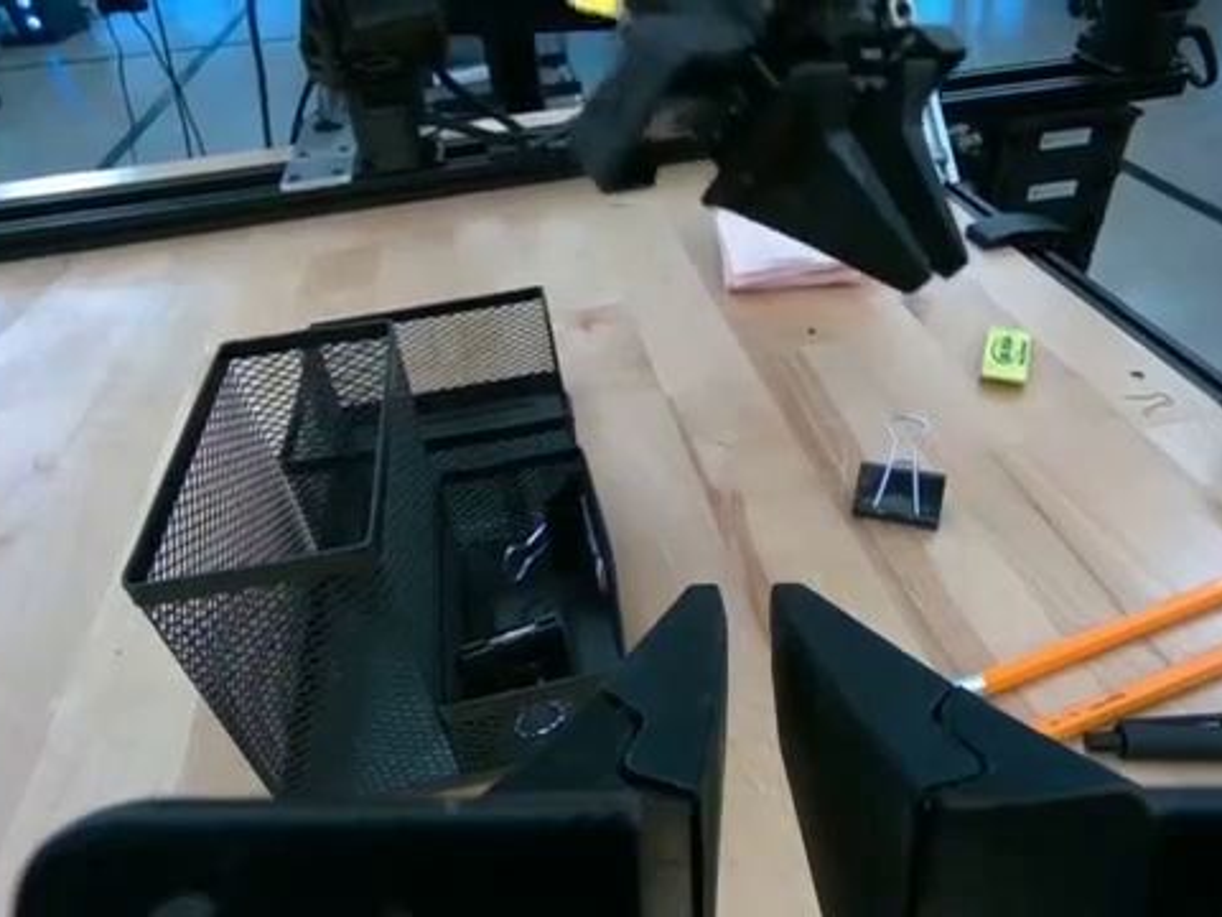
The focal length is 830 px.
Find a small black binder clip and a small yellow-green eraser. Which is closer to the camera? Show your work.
Small black binder clip: at (897, 497), depth ≈ 32.2 cm
Small yellow-green eraser: at (1004, 368), depth ≈ 38.3 cm
Comparison: 32.2 < 38.3
Closer to the camera: small black binder clip
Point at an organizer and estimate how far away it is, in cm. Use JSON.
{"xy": [378, 469], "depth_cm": 20.9}
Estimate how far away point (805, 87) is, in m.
0.257
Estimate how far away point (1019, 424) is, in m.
0.360
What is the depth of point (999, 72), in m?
0.664
